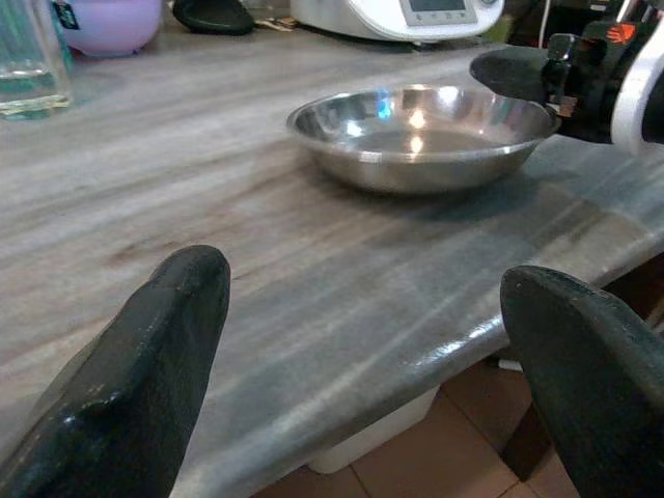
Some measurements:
Give me the range from the camera to the surface at (502, 121). 26.6 centimetres or so.
What's the camera's distance to the surface at (338, 254)? Its depth is about 18.9 centimetres.
Need depth of the surface at (286, 22) from the camera. About 62.4 centimetres.
How far off is the surface at (451, 24) from whoever took this picture? 55.2 centimetres.
Is the surface at (38, 32) nearer to the point the photo was taken from than the surface at (573, 192)? (yes/no) No
